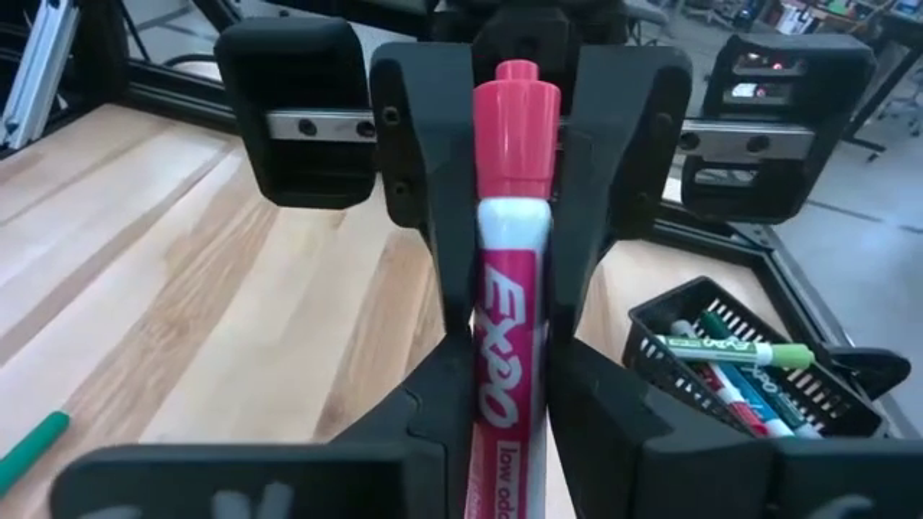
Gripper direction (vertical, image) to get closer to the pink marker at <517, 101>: up.
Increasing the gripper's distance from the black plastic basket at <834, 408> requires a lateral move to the left.
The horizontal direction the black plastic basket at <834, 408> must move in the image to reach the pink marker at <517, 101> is left.
